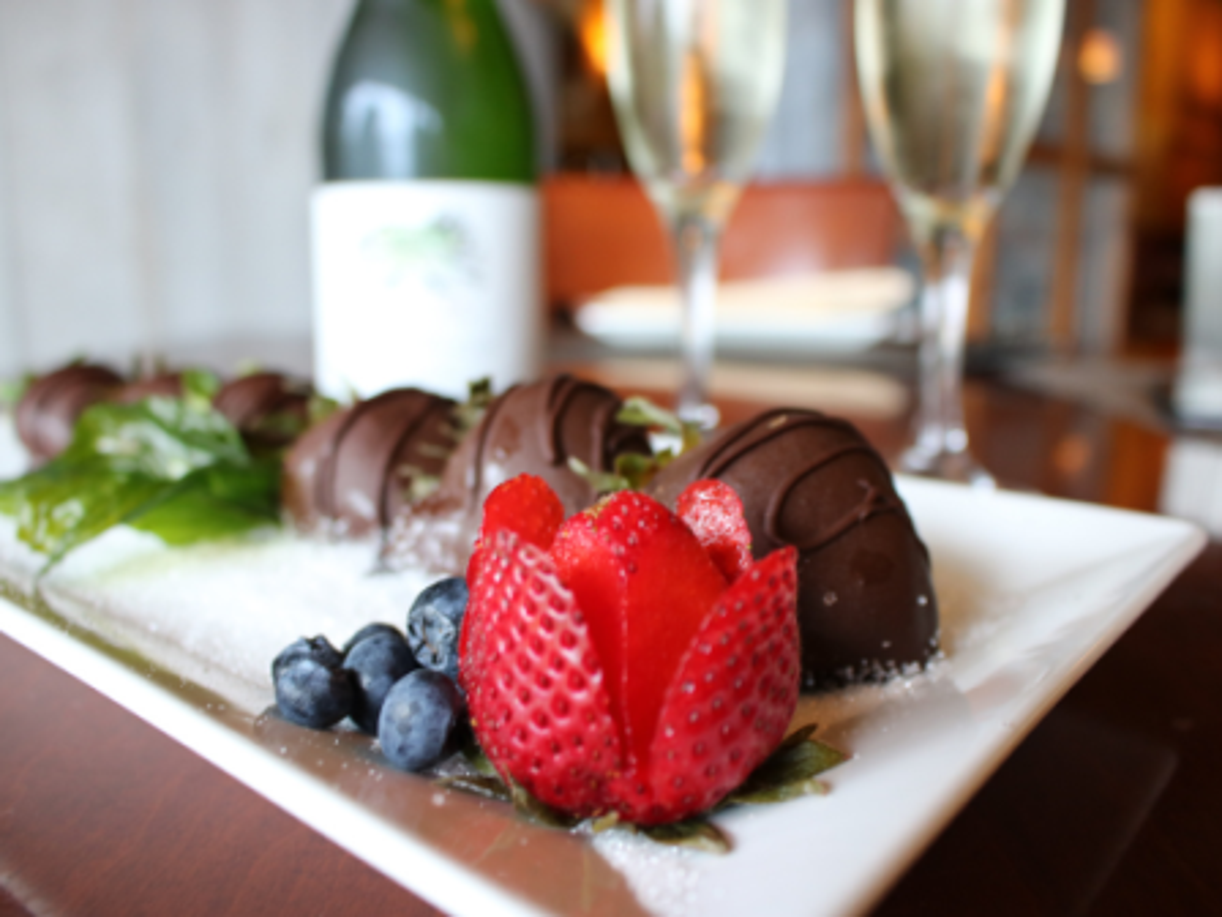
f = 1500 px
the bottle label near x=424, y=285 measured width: 3.2 in
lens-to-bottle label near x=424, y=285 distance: 21.0 in
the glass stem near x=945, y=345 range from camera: 20.0 in
